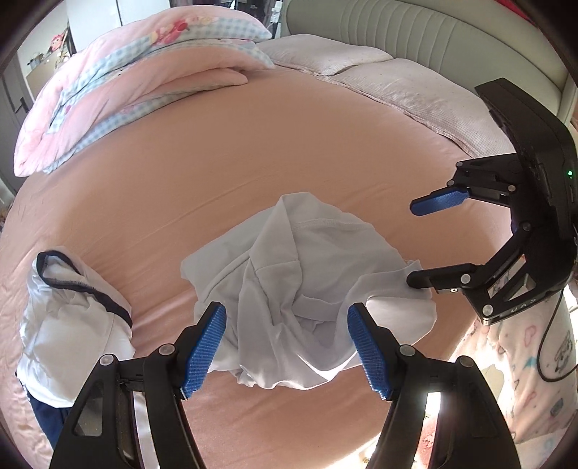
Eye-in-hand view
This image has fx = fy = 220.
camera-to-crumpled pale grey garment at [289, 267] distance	157 mm.
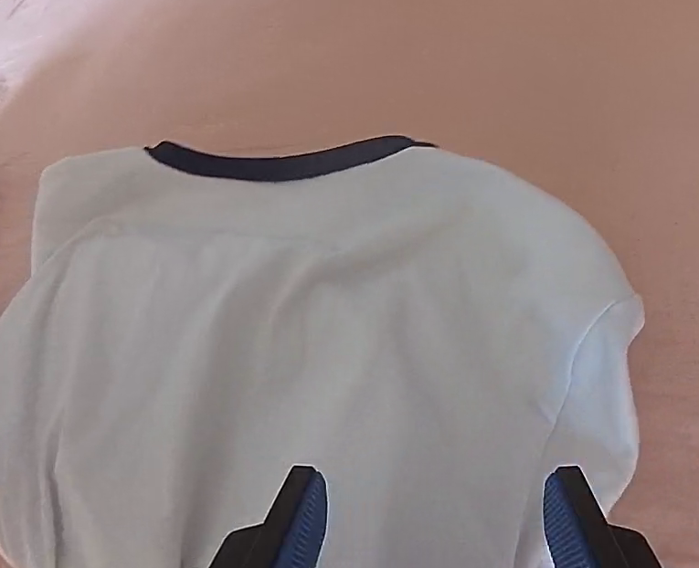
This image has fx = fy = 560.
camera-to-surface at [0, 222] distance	456 mm.
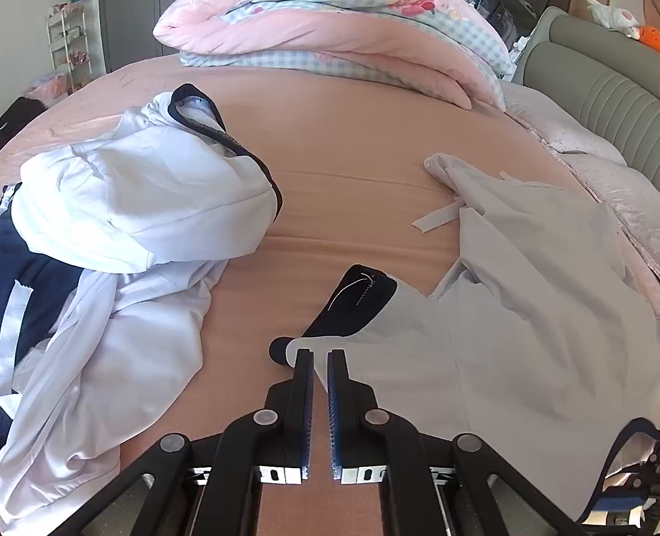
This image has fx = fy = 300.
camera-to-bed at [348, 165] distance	345 mm.
